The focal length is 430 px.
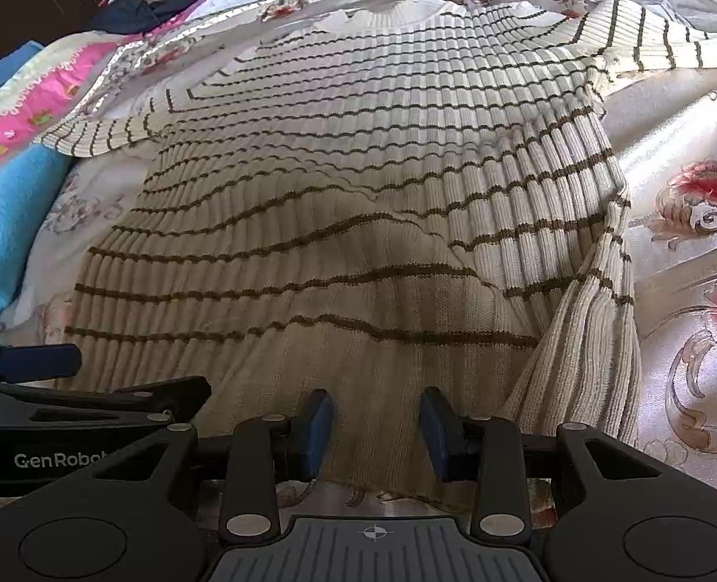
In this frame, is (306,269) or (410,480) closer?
(410,480)

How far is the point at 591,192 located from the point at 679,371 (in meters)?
0.10

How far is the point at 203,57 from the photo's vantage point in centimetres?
62.6

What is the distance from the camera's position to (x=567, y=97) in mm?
268

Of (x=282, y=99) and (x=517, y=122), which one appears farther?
(x=282, y=99)

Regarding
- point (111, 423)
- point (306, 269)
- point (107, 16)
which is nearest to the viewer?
point (111, 423)

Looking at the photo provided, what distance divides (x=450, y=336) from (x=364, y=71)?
0.988 ft

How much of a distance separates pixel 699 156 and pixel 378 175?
0.20 metres

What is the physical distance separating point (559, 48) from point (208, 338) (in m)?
0.36

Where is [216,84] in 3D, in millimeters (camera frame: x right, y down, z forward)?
(-168, -240, 444)

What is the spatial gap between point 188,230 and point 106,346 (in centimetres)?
9.5

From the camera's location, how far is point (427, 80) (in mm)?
328

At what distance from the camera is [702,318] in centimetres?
13.1

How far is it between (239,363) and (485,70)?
301 mm

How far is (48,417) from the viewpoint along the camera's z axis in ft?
0.32

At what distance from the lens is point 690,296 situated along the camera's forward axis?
0.462 feet

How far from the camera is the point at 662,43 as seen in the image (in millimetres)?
261

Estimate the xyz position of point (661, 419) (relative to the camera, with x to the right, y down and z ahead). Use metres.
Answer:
(0.107, 0.046, 0.120)

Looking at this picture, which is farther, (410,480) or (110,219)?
(110,219)

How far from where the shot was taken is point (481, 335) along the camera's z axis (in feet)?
0.52

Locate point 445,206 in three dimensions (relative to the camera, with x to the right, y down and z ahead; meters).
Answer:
(0.045, -0.044, 0.218)

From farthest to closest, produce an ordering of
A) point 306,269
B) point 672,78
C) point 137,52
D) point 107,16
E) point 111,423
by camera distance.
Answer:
point 107,16 → point 137,52 → point 672,78 → point 306,269 → point 111,423

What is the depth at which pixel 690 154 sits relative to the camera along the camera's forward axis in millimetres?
197
